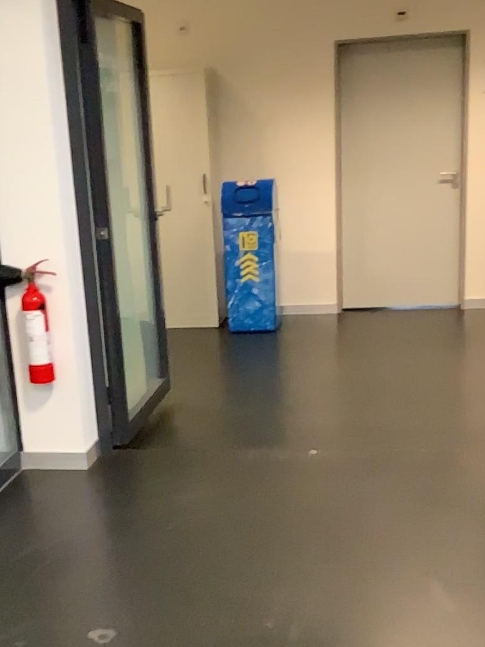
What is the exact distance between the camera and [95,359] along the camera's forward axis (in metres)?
4.40

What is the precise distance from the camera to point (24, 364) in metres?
4.30

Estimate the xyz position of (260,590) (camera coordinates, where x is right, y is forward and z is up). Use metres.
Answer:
(0.06, 3.14, -0.85)

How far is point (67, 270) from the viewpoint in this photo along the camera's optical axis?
13.8 ft

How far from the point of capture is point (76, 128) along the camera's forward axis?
4.20 m

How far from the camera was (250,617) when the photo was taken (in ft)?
9.71

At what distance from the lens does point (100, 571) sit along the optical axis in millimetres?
3334

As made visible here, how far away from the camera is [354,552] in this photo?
133 inches

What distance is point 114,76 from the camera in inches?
192

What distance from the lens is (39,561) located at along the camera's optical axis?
343 cm

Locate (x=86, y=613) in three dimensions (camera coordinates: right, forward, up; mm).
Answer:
(-486, 3036, -903)
